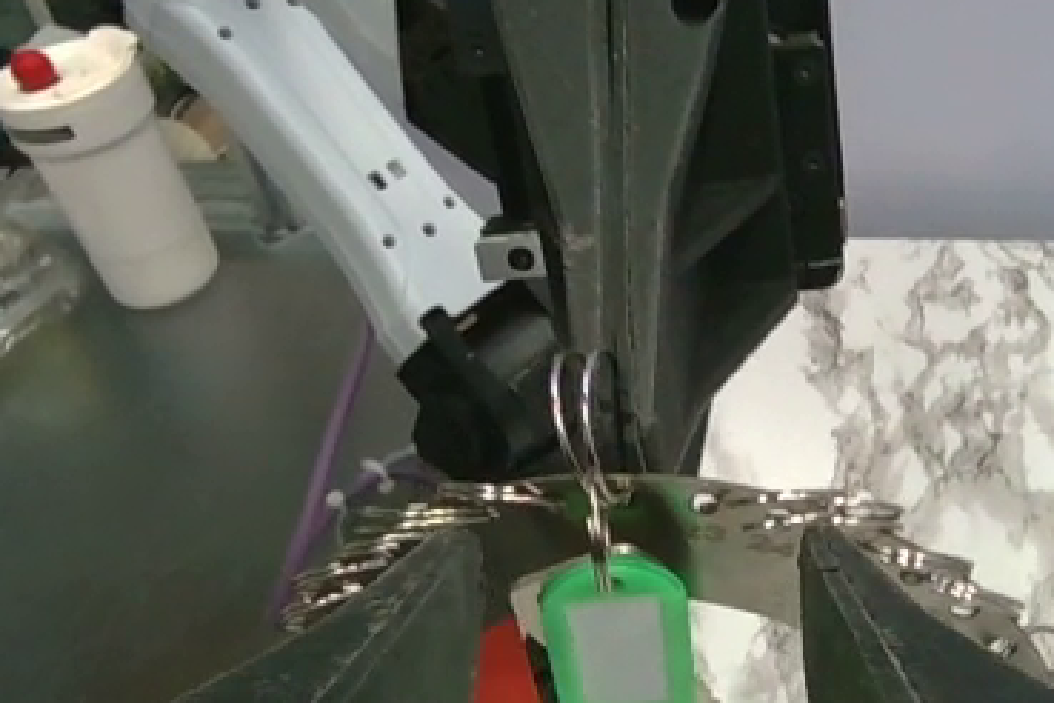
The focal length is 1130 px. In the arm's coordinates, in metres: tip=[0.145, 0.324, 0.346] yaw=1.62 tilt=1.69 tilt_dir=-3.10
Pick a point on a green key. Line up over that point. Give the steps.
Green key: pixel (621, 647)
Spot straight below the gripper: (641, 590)
Gap right in the picture ~ -0.003 m
Gap up in the picture ~ -0.005 m
Picture right, in the arm's axes = (cos(yaw), sin(yaw)) = (cos(1.62), sin(1.62)) = (-0.049, 0.999)
Picture up, in the arm's axes = (-sin(yaw), cos(yaw)) = (-0.999, -0.049)
Move = gap right * picture right + gap up * picture up = -0.003 * (-0.049, 0.999) + (-0.005) * (-0.999, -0.049) = (0.005, -0.003) m
New position = tip + move = (0.145, 0.324) + (0.005, -0.003) = (0.150, 0.321) m
Length of the move = sqrt(0.005**2 + (-0.003)**2) = 0.006 m
Lined up already (within 0.02 m)? 0.006 < 0.02, so yes
